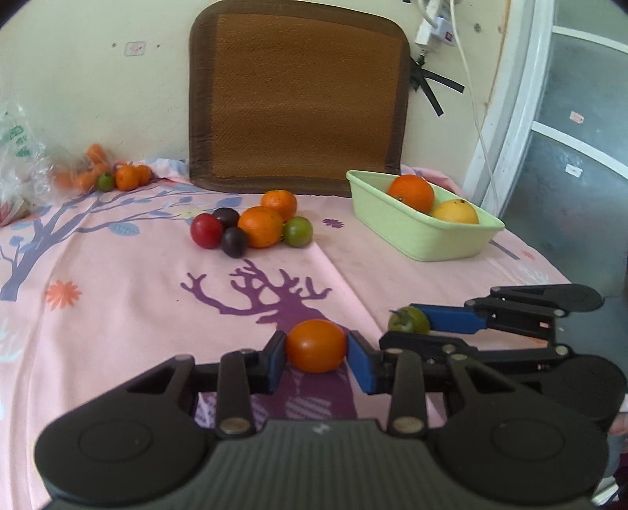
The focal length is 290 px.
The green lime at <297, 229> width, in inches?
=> 1.1in
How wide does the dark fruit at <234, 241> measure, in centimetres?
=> 2.2cm
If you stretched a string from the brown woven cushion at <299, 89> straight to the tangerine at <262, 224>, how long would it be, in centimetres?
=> 29.9cm
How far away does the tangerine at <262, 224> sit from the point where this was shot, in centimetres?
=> 24.6cm
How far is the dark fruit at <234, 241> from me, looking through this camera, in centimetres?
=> 22.9cm
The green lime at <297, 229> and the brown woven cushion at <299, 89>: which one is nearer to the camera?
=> The green lime
